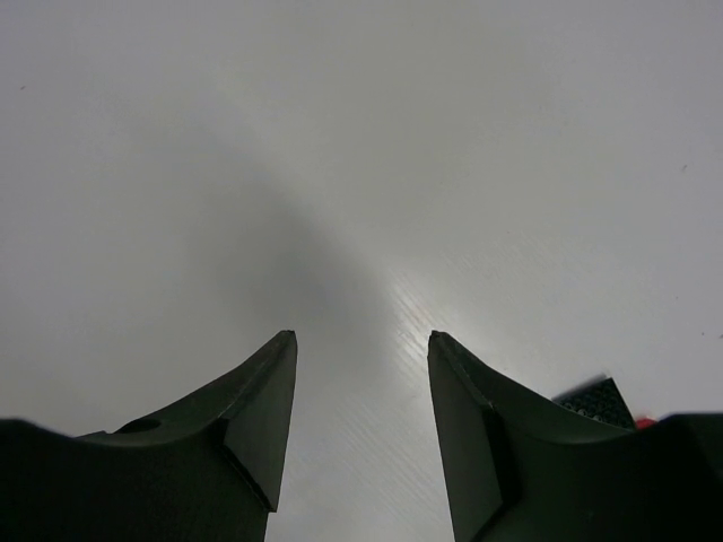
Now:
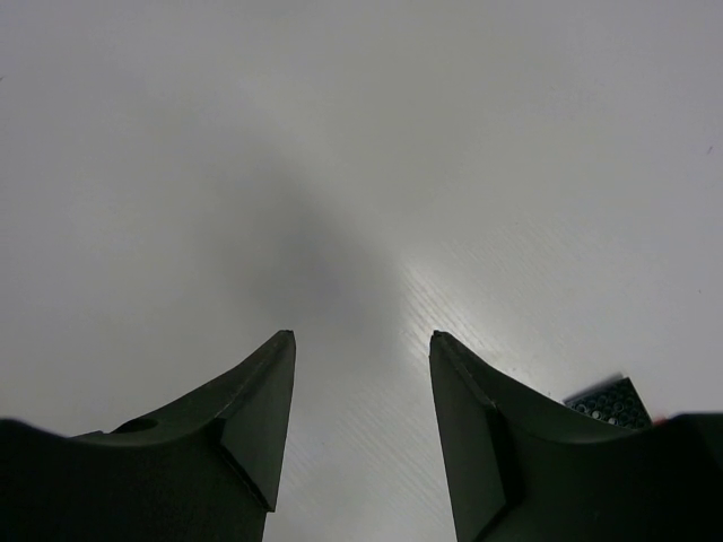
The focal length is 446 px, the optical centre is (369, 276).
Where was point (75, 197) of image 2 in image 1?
[89, 201]
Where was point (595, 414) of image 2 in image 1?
[581, 412]
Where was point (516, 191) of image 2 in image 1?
[507, 202]
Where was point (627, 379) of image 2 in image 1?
[610, 380]
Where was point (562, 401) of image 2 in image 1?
[553, 400]
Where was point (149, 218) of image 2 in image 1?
[160, 222]
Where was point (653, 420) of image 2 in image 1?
[635, 418]
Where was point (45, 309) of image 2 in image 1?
[57, 308]
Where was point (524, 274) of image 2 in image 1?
[514, 280]
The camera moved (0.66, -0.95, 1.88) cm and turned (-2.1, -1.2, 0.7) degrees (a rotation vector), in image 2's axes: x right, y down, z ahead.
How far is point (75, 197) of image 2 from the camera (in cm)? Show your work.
Match in image 1: (89, 201)
Lens distortion: small
Corrected for the turn = (89, 201) rotated by (2.1, 1.2, -0.7) degrees = (99, 189)
Shift in x = 99 − 75 = 24 px
Pixels from centre = 99 − 369 = -270 px
Depth = (focal length × move right − pixels from centre × move ahead) ÷ shift = (446 × 0.66 − (-270) × 1.88) ÷ 24 = (294.36 − (-507.6)) ÷ 24 = 801.96 ÷ 24 = 33.4 cm
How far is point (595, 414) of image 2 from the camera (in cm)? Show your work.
Match in image 1: (581, 412)
Lens distortion: small
Corrected for the turn = (581, 412) rotated by (2.1, 1.2, -0.7) degrees = (592, 393)
Shift in y = 393 − 414 = -21 px
Pixels from centre = 393 − 276 = 117 px
Depth = (focal length × move down − pixels from centre × move ahead) ÷ shift = (446 × (-0.95) − 117 × 1.88) ÷ (-21) = (-423.7 − 219.96) ÷ (-21) = -643.66 ÷ (-21) = 30.7 cm
